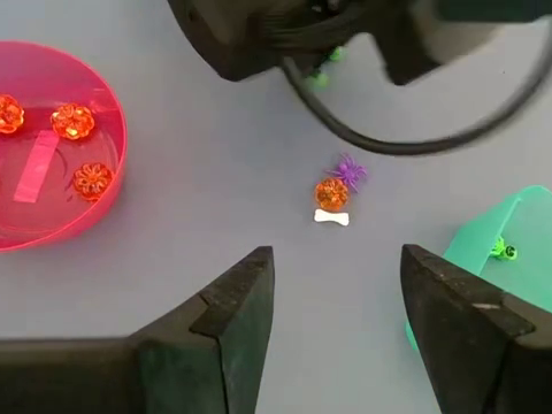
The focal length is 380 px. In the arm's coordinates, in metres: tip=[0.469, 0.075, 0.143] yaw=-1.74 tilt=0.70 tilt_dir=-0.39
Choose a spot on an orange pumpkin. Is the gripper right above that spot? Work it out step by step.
Orange pumpkin: pixel (332, 192)
Spot straight below the gripper: (277, 303)
Error right in the picture ≈ 0.038 m
Error up in the picture ≈ 0.076 m
Picture right, in the arm's axes = (cos(yaw), sin(yaw)) = (cos(-1.74), sin(-1.74)) = (-0.168, -0.986)
Picture up, in the arm's axes = (-sin(yaw), cos(yaw)) = (0.986, -0.168)
Move = error right × picture right + error up × picture up = 0.038 × (-0.168, -0.986) + 0.076 × (0.986, -0.168) = (0.069, -0.050) m
Target = tip + move = (0.469, 0.075) + (0.069, -0.050) = (0.538, 0.025) m
Length of the move = √(0.069² + (-0.050)²) = 0.085 m
Lined up (within 0.02 m)? 0.085 ≥ 0.02, so no
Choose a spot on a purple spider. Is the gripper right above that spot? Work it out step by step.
Purple spider: pixel (347, 173)
Spot straight below the gripper: (277, 303)
Error right in the picture ≈ 0.052 m
Error up in the picture ≈ 0.095 m
Picture right, in the arm's axes = (cos(yaw), sin(yaw)) = (cos(-1.74), sin(-1.74)) = (-0.168, -0.986)
Picture up, in the arm's axes = (-sin(yaw), cos(yaw)) = (0.986, -0.168)
Move = error right × picture right + error up × picture up = 0.052 × (-0.168, -0.986) + 0.095 × (0.986, -0.168) = (0.085, -0.067) m
Target = tip + move = (0.469, 0.075) + (0.085, -0.067) = (0.554, 0.008) m
Length of the move = √(0.085² + (-0.067)²) = 0.108 m
Lined up (within 0.02 m)? 0.108 ≥ 0.02, so no
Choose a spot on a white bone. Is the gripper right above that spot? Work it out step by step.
White bone: pixel (330, 215)
Spot straight below the gripper: (277, 303)
Error right in the picture ≈ 0.036 m
Error up in the picture ≈ 0.060 m
Picture right, in the arm's axes = (cos(yaw), sin(yaw)) = (cos(-1.74), sin(-1.74)) = (-0.168, -0.986)
Picture up, in the arm's axes = (-sin(yaw), cos(yaw)) = (0.986, -0.168)
Move = error right × picture right + error up × picture up = 0.036 × (-0.168, -0.986) + 0.060 × (0.986, -0.168) = (0.053, -0.046) m
Target = tip + move = (0.469, 0.075) + (0.053, -0.046) = (0.522, 0.029) m
Length of the move = √(0.053² + (-0.046)²) = 0.070 m
Lined up (within 0.02 m)? 0.070 ≥ 0.02, so no
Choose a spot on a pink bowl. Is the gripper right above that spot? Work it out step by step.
Pink bowl: pixel (105, 109)
Spot straight below the gripper: (277, 303)
Error right in the picture ≈ -0.118 m
Error up in the picture ≈ 0.120 m
Picture right, in the arm's axes = (cos(yaw), sin(yaw)) = (cos(-1.74), sin(-1.74)) = (-0.168, -0.986)
Picture up, in the arm's axes = (-sin(yaw), cos(yaw)) = (0.986, -0.168)
Move = error right × picture right + error up × picture up = -0.118 × (-0.168, -0.986) + 0.120 × (0.986, -0.168) = (0.138, 0.096) m
Target = tip + move = (0.469, 0.075) + (0.138, 0.096) = (0.607, 0.171) m
Length of the move = √(0.138² + 0.096²) = 0.168 m
Lined up (within 0.02 m)? 0.168 ≥ 0.02, so no
